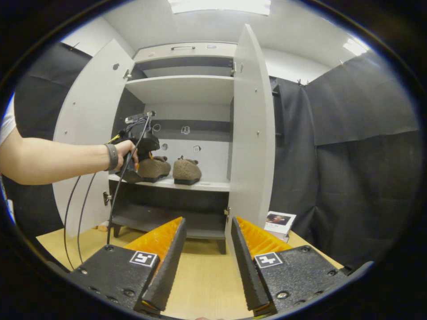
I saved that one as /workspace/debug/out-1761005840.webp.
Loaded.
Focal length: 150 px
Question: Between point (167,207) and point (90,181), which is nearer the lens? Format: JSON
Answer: {"result": "point (90,181)"}

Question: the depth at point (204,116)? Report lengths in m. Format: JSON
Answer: {"result_m": 0.714}

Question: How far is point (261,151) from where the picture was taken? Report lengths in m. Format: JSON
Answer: {"result_m": 0.213}

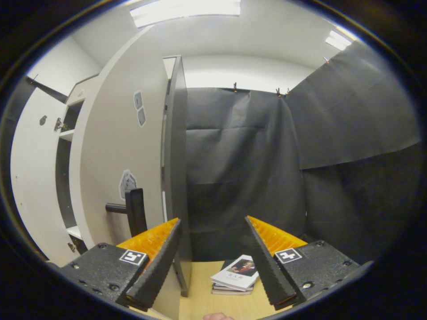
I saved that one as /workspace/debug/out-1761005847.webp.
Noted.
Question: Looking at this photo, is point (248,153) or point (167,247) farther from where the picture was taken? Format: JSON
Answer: {"result": "point (248,153)"}

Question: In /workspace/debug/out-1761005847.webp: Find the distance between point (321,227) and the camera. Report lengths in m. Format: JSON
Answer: {"result_m": 0.621}

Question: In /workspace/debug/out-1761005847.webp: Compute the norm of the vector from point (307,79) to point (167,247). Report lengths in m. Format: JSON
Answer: {"result_m": 1.140}

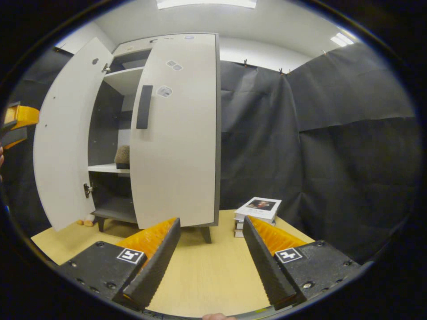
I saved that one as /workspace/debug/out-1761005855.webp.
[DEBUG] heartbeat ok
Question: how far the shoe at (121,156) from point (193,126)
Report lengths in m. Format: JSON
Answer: {"result_m": 0.237}

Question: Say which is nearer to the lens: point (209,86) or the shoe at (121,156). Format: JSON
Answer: {"result": "shoe at (121,156)"}

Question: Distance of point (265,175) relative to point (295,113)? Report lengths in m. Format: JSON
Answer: {"result_m": 0.636}

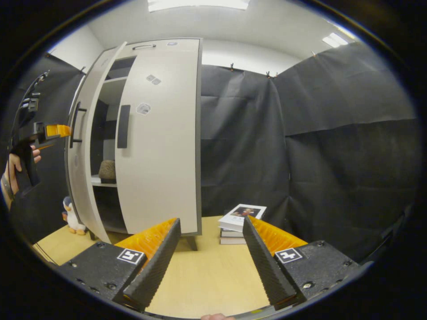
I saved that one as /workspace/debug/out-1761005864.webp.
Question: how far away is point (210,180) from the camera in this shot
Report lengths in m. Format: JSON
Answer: {"result_m": 0.998}

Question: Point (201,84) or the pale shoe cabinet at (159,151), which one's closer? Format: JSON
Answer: {"result": "pale shoe cabinet at (159,151)"}

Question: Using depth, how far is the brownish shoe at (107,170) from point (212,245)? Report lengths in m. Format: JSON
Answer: {"result_m": 0.521}

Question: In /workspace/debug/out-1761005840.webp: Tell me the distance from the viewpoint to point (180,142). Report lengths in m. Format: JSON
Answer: {"result_m": 0.716}

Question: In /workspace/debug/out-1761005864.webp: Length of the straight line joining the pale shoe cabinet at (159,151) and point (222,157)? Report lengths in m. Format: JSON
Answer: {"result_m": 0.651}

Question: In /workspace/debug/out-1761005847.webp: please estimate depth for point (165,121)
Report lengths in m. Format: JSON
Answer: {"result_m": 0.332}

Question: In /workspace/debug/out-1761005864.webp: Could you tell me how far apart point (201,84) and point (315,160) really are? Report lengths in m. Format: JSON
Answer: {"result_m": 1.025}

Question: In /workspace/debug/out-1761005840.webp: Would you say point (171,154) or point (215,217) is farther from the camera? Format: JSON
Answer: {"result": "point (171,154)"}

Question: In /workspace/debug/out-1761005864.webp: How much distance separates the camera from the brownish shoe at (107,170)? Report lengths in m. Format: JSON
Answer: {"result_m": 0.342}

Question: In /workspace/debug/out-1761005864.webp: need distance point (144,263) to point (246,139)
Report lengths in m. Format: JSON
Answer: {"result_m": 1.034}

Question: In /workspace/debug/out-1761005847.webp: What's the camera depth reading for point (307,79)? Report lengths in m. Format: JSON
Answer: {"result_m": 0.662}

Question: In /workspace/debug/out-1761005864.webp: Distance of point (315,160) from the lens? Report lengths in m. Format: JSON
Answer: {"result_m": 0.807}

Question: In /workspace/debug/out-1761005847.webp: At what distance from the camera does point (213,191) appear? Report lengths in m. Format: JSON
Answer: {"result_m": 0.812}

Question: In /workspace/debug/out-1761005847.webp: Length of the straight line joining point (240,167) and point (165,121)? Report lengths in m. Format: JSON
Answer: {"result_m": 0.614}

